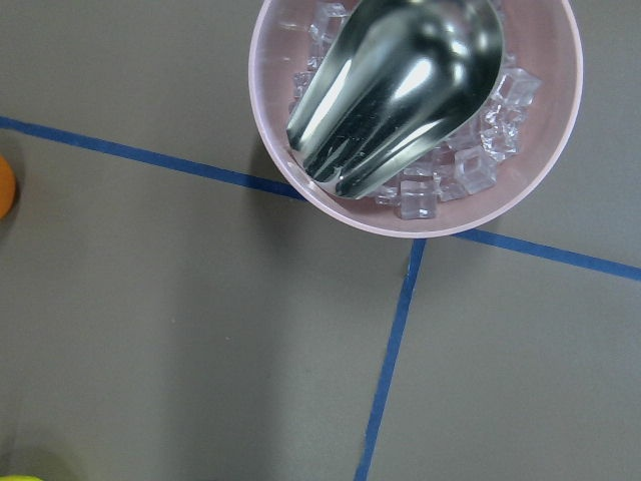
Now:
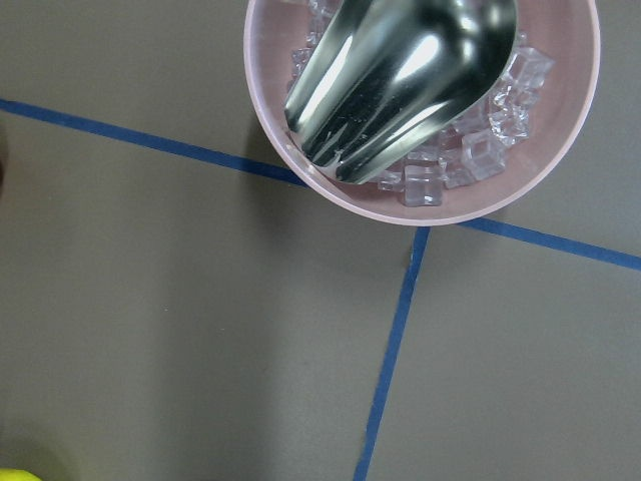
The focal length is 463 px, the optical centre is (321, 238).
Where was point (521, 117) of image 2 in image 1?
[510, 134]
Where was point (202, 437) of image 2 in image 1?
[208, 443]
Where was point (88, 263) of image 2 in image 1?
[99, 275]
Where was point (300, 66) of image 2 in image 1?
[302, 88]
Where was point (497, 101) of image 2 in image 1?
[488, 119]
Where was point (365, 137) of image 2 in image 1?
[362, 155]
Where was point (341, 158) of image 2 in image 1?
[340, 174]
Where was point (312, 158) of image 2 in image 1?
[313, 175]
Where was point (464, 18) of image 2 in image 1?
[455, 42]
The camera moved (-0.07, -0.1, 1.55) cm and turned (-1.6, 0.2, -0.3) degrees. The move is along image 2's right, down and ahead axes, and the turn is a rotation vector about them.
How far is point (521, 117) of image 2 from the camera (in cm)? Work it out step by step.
Same point in image 1: (510, 134)
Lens distortion: small
Corrected for the turn = (510, 134) rotated by (1.6, -0.2, 0.3) degrees = (510, 121)
Shift in x = 510 - 521 = -11 px
Pixels from centre = 510 - 321 = 189 px
Depth = (focal length * move right - pixels from centre * move ahead) / shift = (463 * (-0.07) - 189 * 1.55) / (-11) = (-32.41 - 292.95) / (-11) = -325.36 / (-11) = 29.6 cm
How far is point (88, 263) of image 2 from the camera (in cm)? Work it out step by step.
Same point in image 1: (99, 275)
Lens distortion: small
Corrected for the turn = (99, 275) rotated by (1.6, -0.2, 0.3) degrees = (97, 261)
Shift in x = 97 - 88 = 9 px, too small to triangulate
Depth by eye ~ 36.0 cm
